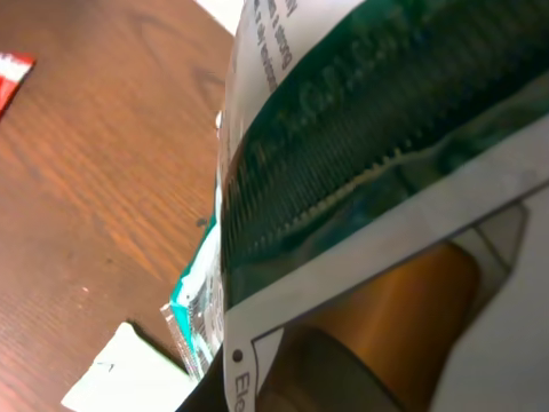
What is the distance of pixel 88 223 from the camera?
400mm

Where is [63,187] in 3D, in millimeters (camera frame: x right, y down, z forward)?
(-228, -20, 399)

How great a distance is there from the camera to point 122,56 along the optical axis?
474mm

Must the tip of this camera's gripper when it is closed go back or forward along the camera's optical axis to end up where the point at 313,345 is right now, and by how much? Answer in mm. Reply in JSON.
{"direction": "back", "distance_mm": 30}

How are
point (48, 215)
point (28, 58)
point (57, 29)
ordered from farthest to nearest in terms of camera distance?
point (57, 29)
point (28, 58)
point (48, 215)

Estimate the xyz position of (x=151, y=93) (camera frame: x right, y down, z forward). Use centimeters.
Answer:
(-15.8, -14.5, 47.7)

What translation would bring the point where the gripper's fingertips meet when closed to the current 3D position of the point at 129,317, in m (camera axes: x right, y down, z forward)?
(-0.153, 0.083, 0.296)

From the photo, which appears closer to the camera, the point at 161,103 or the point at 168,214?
the point at 168,214

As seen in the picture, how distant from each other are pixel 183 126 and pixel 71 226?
0.597 ft

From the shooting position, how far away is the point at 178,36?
20.52 inches

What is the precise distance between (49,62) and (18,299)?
26.9cm

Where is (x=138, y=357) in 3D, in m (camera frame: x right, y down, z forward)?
(-0.140, 0.156, 0.382)

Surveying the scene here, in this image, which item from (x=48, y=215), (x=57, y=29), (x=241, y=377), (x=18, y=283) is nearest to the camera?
(x=241, y=377)

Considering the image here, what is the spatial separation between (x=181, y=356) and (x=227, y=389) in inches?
14.86

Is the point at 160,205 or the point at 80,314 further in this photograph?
the point at 160,205

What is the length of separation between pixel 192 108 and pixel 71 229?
8.50 inches

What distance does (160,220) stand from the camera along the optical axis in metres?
0.435

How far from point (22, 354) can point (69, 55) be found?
0.334 m

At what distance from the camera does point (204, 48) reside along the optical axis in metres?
0.535

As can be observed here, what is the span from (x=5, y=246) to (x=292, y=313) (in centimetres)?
39.5

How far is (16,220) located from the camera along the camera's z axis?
0.371 m

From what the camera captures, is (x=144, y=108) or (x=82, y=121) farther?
(x=144, y=108)

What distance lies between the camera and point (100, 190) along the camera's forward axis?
41.5cm

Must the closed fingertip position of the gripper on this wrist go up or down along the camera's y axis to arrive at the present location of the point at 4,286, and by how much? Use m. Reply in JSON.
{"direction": "down", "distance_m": 0.042}

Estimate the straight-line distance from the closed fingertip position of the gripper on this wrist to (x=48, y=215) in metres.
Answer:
0.374

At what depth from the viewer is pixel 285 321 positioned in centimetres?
7.0

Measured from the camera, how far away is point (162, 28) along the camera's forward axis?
1.684ft
